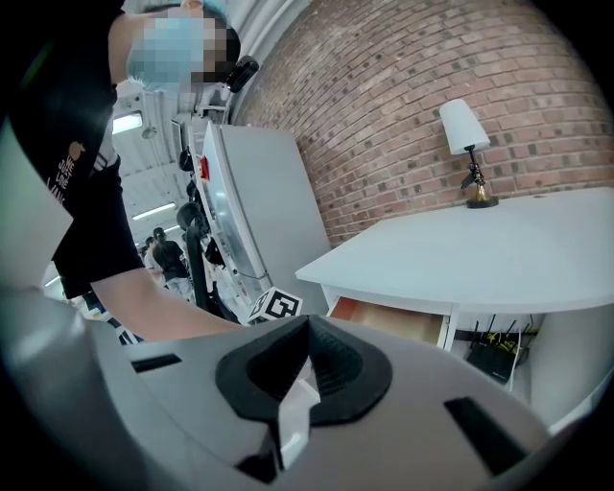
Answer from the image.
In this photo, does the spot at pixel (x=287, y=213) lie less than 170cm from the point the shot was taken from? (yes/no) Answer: Yes
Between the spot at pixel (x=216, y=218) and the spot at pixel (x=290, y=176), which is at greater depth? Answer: The spot at pixel (x=216, y=218)
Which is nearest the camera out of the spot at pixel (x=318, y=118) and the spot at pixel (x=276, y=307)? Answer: The spot at pixel (x=276, y=307)
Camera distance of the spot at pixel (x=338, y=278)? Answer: 28.6cm
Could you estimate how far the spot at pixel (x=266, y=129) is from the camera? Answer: 74.8cm
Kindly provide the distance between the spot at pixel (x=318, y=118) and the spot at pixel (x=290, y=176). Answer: 44.5cm
